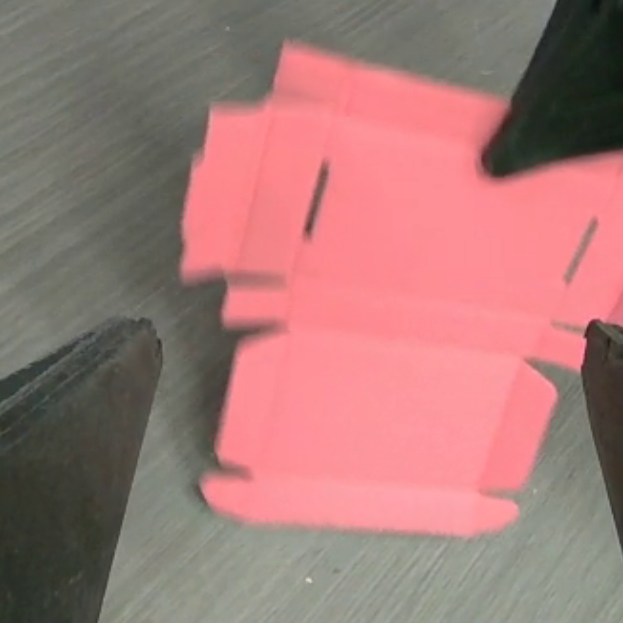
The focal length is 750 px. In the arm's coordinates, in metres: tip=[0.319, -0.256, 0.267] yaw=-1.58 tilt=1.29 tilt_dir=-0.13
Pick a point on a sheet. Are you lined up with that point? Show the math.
Sheet: pixel (421, 335)
Going straight down, the gripper lands at: (172, 463)
Offset right in the picture ≈ 0.098 m
Offset up in the picture ≈ 0.054 m
Picture right, in the arm's axes = (cos(yaw), sin(yaw)) = (cos(-1.58), sin(-1.58)) = (-0.009, -1.000)
Picture up, in the arm's axes = (-sin(yaw), cos(yaw)) = (1.000, -0.009)
Move = offset right × picture right + offset up × picture up = 0.098 × (-0.009, -1.000) + 0.054 × (1.000, -0.009) = (0.053, -0.098) m
Target = tip + move = (0.319, -0.256) + (0.053, -0.098) = (0.372, -0.354) m
Distance to move = √(0.053² + (-0.098)²) = 0.111 m
Lined up (within 0.02 m)? 0.111 ≥ 0.02, so no
